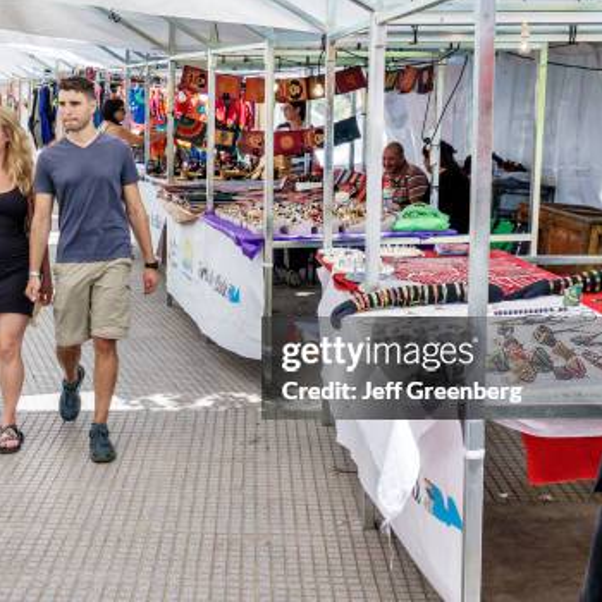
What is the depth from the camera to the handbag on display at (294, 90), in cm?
777.0
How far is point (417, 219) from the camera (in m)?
6.367
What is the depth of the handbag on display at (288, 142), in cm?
764.1
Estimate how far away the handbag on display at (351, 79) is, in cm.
787.5
